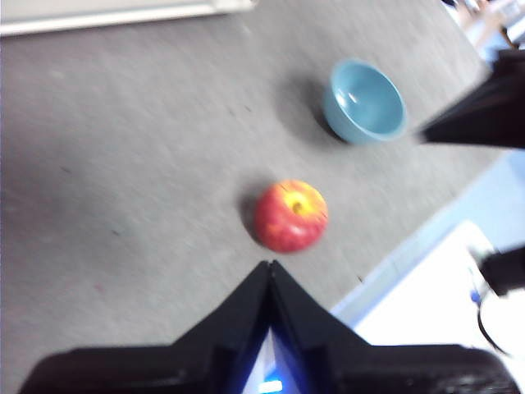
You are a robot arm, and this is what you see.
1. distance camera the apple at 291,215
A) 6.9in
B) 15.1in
B)
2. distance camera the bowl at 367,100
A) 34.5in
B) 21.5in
B)
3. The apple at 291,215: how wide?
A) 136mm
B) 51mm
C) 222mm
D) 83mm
D)
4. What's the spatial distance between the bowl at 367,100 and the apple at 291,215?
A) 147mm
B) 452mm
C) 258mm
C)
